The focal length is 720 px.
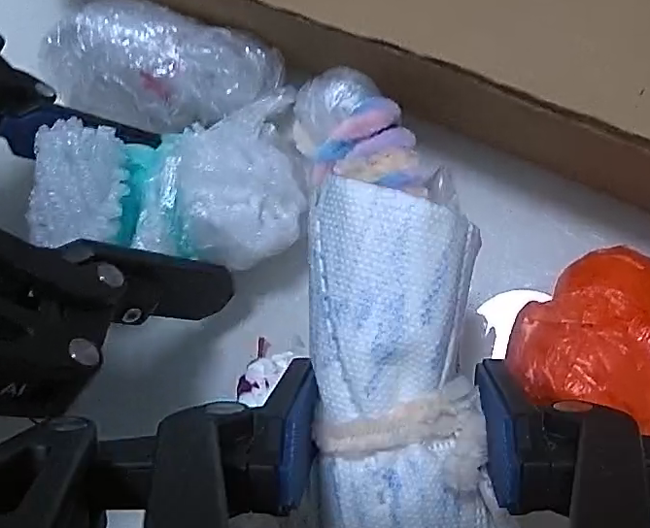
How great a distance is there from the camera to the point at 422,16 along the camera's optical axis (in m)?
0.209

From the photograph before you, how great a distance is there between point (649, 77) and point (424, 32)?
69 mm

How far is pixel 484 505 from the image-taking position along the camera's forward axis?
115 millimetres

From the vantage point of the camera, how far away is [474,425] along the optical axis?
0.118m

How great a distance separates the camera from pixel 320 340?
0.416 ft

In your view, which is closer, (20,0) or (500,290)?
(500,290)

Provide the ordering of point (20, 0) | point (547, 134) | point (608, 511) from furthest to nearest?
point (20, 0) → point (547, 134) → point (608, 511)

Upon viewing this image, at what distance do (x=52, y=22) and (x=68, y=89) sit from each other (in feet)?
0.132

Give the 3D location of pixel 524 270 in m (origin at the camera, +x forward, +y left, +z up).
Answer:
(0.178, -0.050, -0.002)

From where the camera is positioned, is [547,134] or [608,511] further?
[547,134]

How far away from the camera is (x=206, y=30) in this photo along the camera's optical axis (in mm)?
198

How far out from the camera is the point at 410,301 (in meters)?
0.123

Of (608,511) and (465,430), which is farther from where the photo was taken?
(465,430)

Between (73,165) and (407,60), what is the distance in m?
0.087

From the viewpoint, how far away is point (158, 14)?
204 mm

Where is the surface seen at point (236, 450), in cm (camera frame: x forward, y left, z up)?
(10.2, 1.3, -2.7)

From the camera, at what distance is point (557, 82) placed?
0.193m

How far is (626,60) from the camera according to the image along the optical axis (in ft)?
0.625

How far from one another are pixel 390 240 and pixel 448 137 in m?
0.078

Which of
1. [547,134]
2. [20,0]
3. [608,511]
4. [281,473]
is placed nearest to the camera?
[608,511]

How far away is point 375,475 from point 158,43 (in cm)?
14.0

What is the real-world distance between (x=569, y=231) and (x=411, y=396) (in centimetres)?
8.3

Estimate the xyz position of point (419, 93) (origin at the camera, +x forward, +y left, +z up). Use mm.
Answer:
(181, -24, 44)
